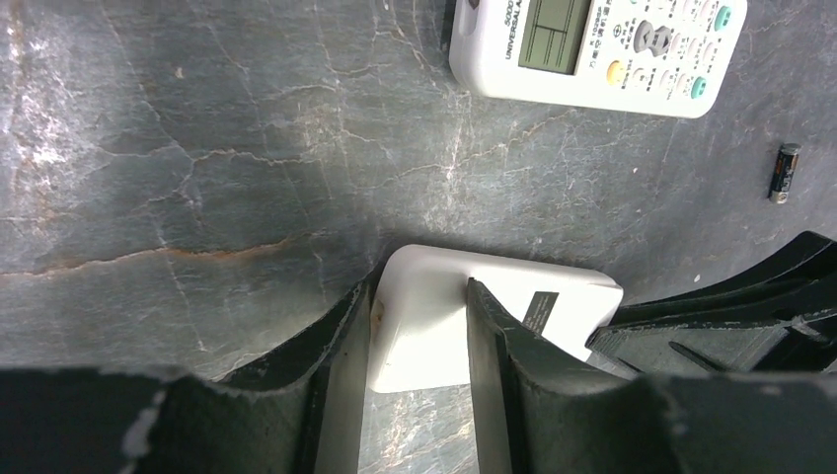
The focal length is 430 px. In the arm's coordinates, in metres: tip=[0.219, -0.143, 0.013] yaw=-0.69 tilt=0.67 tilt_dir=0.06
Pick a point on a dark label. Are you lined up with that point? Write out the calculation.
Dark label: at (545, 298)
Where the gripper would land if lowered straight down: (418, 293)
Offset right in the image ≈ 0.057 m
Offset up in the image ≈ -0.018 m
Image right, in the arm's axes = (cos(yaw), sin(yaw)) = (cos(-0.69), sin(-0.69)) = (0.771, -0.637)
Image up, in the arm's axes = (-sin(yaw), cos(yaw)) = (0.637, 0.771)
Move = offset right · image right + offset up · image up = 0.057 · (0.771, -0.637) + (-0.018) · (0.637, 0.771) = (0.032, -0.050) m
New position = tip + move = (0.219, -0.143) + (0.032, -0.050) = (0.251, -0.193) m
Length of the move = √(0.032² + (-0.050)²) = 0.059 m
Lined up (within 0.02 m)? 0.059 ≥ 0.02, so no
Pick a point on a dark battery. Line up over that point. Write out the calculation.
Dark battery: at (789, 152)
Where the gripper would land if lowered straight down: (418, 293)
Offset right in the image ≈ 0.285 m
Offset up in the image ≈ 0.014 m
Image right, in the arm's axes = (cos(yaw), sin(yaw)) = (cos(-0.69), sin(-0.69)) = (0.771, -0.637)
Image up, in the arm's axes = (-sin(yaw), cos(yaw)) = (0.637, 0.771)
Move = offset right · image right + offset up · image up = 0.285 · (0.771, -0.637) + 0.014 · (0.637, 0.771) = (0.229, -0.171) m
New position = tip + move = (0.219, -0.143) + (0.229, -0.171) = (0.448, -0.314) m
Length of the move = √(0.229² + (-0.171)²) = 0.286 m
Lined up already (within 0.02 m)? 0.286 ≥ 0.02, so no
